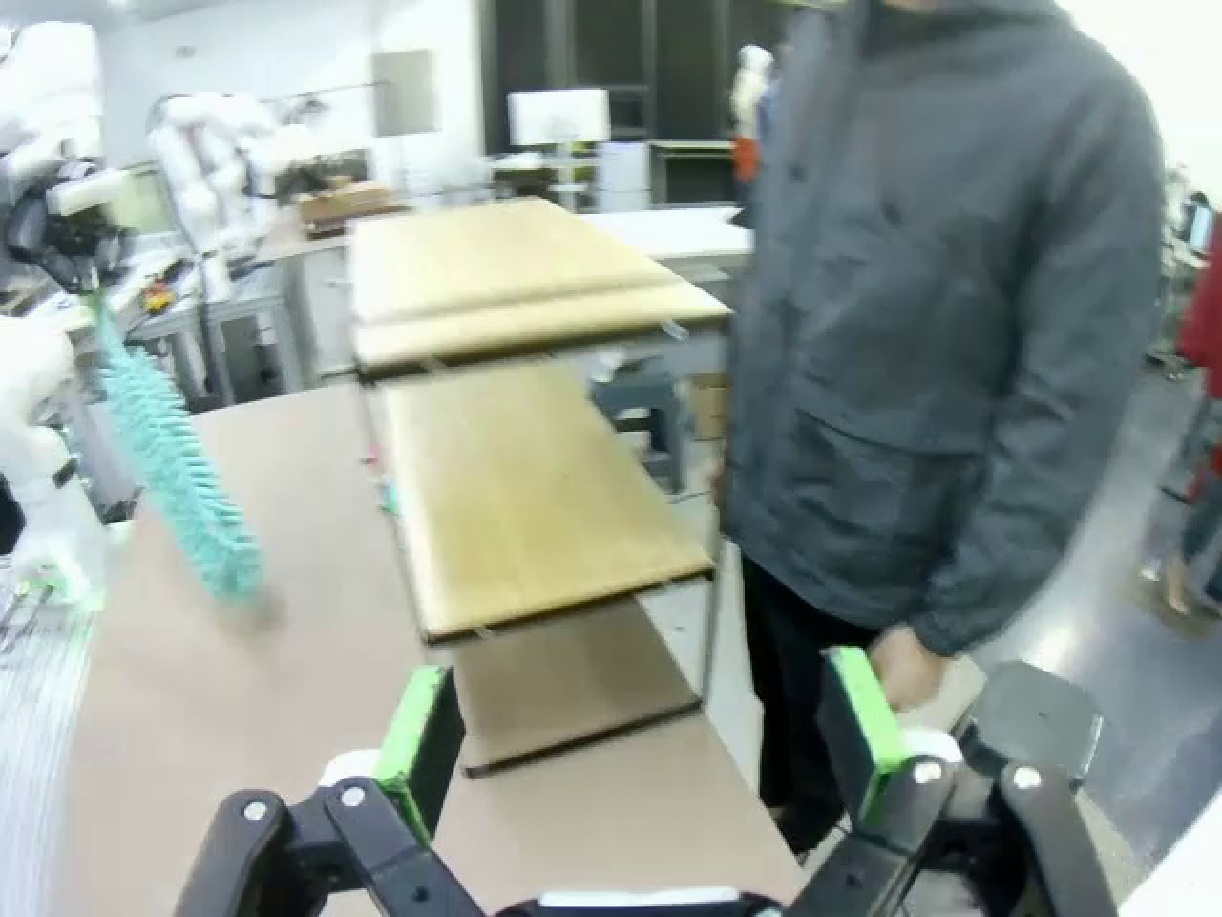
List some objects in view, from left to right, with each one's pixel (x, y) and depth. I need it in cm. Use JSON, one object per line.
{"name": "brown cardboard box", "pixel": [369, 197], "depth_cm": 229.5}
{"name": "white monitor", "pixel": [564, 117], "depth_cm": 480.6}
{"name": "gray stool", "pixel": [648, 383], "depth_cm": 226.3}
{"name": "brown cardboard box", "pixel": [709, 390], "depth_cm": 265.2}

